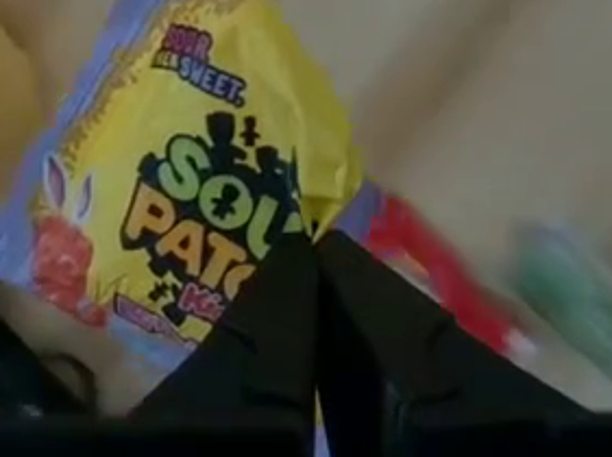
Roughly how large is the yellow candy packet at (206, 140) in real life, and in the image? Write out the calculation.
True size ≈ 5.8 cm
Edge pixels: (104, 328), (277, 13)
Size in pixels = √((277 - 104)² + (328 - 13)²) = 359 px
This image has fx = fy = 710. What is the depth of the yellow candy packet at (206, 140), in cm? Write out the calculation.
Distance from the camera = focal length · true size / size in pixels = 710 · 5.8 / 359 = 11.5 cm
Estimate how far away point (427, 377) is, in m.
0.063
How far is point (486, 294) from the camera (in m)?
0.240
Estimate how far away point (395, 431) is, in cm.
6.3
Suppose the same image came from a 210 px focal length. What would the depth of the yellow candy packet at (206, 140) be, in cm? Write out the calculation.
Distance from the camera = focal length · true size / size in pixels = 210 · 5.8 / 359 = 3.4 cm
